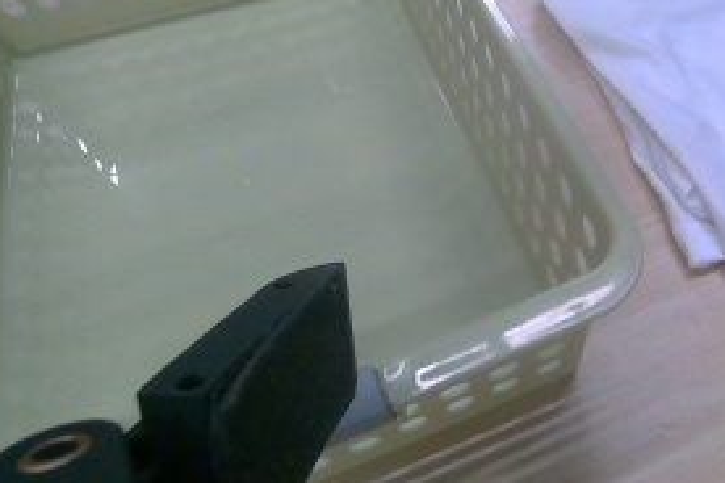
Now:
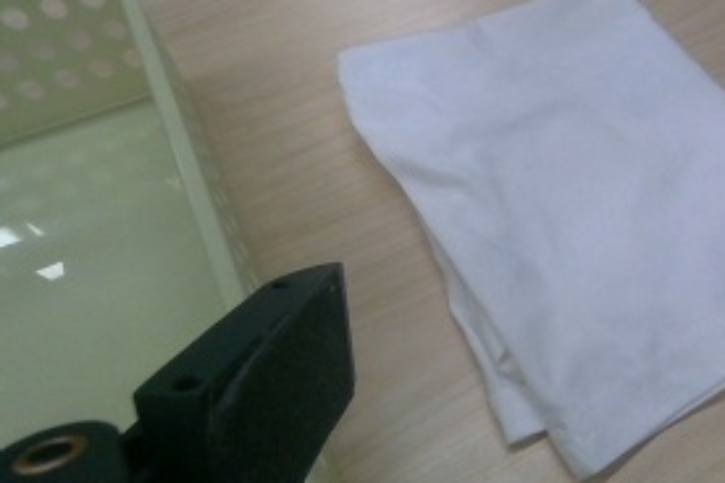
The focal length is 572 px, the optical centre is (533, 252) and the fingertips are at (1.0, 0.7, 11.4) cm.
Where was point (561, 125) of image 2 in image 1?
out of view
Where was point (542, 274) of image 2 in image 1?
[721, 133]
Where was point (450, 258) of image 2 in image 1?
[637, 112]
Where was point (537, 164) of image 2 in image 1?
[712, 48]
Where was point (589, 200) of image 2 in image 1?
out of view
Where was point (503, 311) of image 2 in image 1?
[690, 153]
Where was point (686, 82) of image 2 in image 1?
out of view
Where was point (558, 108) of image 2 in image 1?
out of view
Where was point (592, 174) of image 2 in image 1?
out of view
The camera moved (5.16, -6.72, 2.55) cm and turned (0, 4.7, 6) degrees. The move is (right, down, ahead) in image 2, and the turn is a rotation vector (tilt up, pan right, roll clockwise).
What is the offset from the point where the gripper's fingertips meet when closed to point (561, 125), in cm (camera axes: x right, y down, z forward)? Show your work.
Match in image 1: out of view, so can't triangulate
Depth ≈ 27.2 cm
Right of the camera = (x - centre x) × depth / focal length = (561 - 533) × 27.2 / 572 = 1.3 cm
Down from the camera = (y - centre y) × depth / focal length = (125 - 252) × 27.2 / 572 = -6.0 cm
From the fingertips = (right, down, depth) - fingertips = (1.3, -6.0, 27.2) - (1.0, 0.7, 11.4) = (0.3, -6.7, 15.8) cm
Between the fingers? no
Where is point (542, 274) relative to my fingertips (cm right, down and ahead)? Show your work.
Match in image 1: (721, 133)
Lens distortion: small
With the camera's turn undone = (721, 133) rotated by (0, -4.7, -6) degrees = (657, 119)
Parallax in y = 119 - 274 = -155 px
Pixels from centre = 119 - 252 = -133 px
Depth = (focal length × move down - pixels from centre × move ahead) / parallax = (572 × (-6.72) - (-133) × 2.55) / (-155) = (-3843.84 - (-339.15)) / (-155) = -3504.69 / (-155) = 22.6 cm
Right of the camera = (x - centre x) × depth / focal length = (542 - 533) × 22.6 / 572 = 0.4 cm
Down from the camera = (y - centre y) × depth / focal length = (274 - 252) × 22.6 / 572 = 0.9 cm
From the fingertips = (right, down, depth) - fingertips = (0.4, 0.9, 22.6) - (1.0, 0.7, 11.4) = (-0.6, 0.2, 11.2) cm
Between the fingers? no
